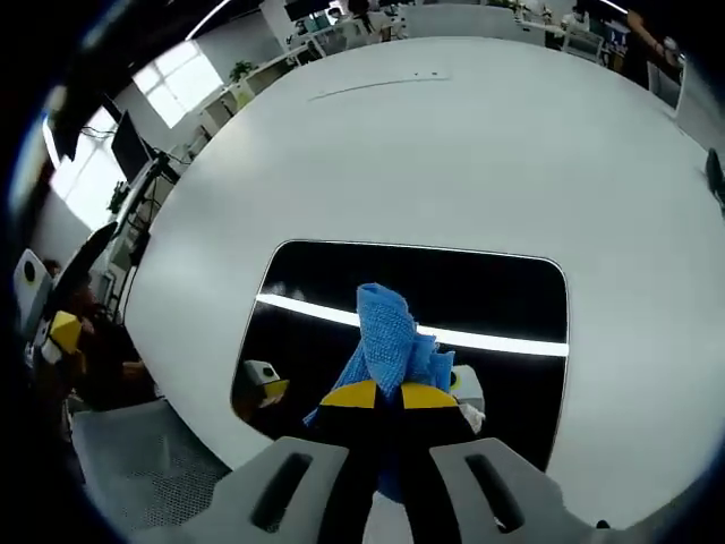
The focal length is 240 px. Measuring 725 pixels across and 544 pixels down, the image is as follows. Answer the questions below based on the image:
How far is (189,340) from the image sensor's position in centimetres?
19.7

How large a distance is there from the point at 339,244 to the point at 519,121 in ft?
0.85

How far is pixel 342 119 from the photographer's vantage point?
0.29 m

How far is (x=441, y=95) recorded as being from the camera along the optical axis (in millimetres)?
267

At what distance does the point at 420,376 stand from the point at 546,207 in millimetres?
162

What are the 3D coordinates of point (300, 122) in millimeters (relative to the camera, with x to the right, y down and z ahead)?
(-132, -265, 337)

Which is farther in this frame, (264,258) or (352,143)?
(352,143)

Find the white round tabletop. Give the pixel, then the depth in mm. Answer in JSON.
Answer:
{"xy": [454, 149], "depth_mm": 204}

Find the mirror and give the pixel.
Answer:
(341, 283)

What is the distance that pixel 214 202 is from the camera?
12.03 inches

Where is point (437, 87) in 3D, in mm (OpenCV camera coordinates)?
(98, -300, 284)

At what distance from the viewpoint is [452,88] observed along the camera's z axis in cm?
27.3

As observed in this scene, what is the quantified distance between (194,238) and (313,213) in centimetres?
22.7

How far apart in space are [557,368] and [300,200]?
261mm

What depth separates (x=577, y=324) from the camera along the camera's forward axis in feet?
0.36

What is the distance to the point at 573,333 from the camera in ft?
0.36

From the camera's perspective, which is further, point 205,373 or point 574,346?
point 205,373

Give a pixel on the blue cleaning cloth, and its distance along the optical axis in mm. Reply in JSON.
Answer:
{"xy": [391, 334], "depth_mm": 108}

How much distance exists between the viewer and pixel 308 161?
0.26m

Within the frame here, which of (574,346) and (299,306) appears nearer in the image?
(574,346)
